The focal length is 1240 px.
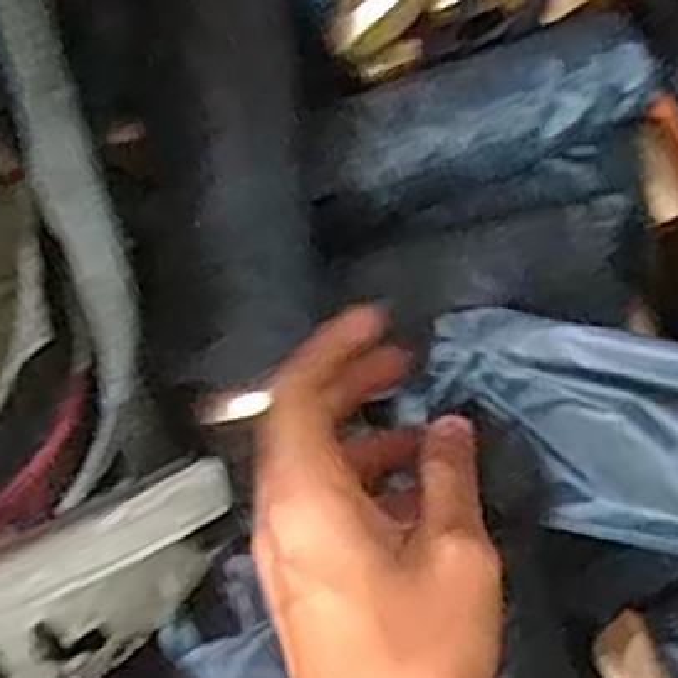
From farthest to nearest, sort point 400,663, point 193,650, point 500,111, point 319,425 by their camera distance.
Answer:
1. point 500,111
2. point 193,650
3. point 319,425
4. point 400,663

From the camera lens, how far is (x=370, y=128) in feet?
1.541

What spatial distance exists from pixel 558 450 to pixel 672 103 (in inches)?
7.83

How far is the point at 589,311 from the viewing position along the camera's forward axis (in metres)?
0.448

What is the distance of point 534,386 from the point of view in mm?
380

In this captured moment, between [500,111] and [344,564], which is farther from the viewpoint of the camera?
[500,111]

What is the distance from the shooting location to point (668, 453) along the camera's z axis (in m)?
0.360

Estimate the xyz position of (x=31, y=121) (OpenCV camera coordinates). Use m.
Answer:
(-0.085, -0.060, 0.345)

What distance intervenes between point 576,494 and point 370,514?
2.66 inches

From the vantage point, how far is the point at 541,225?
0.450m

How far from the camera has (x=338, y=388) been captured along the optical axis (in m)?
0.399

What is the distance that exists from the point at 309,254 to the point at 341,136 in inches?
2.15

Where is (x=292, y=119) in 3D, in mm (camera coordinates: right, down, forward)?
(-17, -82, 465)

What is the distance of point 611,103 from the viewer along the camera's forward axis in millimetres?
466

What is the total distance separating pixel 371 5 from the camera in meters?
0.465

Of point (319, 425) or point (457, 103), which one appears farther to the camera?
point (457, 103)

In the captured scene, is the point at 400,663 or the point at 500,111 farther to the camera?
the point at 500,111

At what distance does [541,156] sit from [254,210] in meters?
0.112

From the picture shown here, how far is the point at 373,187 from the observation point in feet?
1.532

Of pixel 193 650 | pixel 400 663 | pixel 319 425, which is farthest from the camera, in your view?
pixel 193 650

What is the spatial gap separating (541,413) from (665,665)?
0.165m

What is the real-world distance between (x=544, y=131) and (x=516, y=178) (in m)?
0.025

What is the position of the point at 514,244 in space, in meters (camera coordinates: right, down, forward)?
(0.064, -0.034, 0.447)
